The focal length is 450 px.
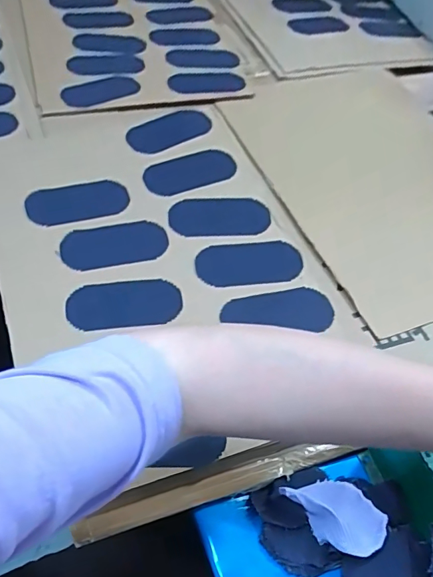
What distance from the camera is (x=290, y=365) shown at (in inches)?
9.85

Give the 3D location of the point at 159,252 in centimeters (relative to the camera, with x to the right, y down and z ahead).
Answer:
(-7.2, -3.0, 59.8)

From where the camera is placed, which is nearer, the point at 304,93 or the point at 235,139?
the point at 235,139

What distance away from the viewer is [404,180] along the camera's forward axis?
85.2 cm

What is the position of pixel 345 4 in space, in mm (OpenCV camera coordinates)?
(271, -558, 1187)

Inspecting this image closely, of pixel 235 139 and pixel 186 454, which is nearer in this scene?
pixel 186 454

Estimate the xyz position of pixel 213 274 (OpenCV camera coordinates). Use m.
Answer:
(-0.004, -0.005, 0.583)

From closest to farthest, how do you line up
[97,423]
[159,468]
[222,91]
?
[97,423] → [159,468] → [222,91]

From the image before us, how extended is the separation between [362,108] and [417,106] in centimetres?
13.6

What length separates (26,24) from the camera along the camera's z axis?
3.238ft

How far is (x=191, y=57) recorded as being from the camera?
3.181 feet

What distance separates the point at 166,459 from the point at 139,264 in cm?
26.0

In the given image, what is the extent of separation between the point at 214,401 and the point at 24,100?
734mm

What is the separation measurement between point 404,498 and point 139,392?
0.350 metres

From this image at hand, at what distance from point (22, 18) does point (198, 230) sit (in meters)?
0.648

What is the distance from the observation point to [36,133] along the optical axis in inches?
29.33

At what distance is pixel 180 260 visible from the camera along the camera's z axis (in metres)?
0.593

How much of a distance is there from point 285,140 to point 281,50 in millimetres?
237

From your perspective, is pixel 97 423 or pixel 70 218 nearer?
pixel 97 423

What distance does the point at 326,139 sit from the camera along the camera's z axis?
36.35 inches

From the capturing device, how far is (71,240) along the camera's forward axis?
1.979ft

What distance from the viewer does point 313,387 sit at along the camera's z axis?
245mm

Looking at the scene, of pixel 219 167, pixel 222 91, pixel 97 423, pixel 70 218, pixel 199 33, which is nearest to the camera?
pixel 97 423
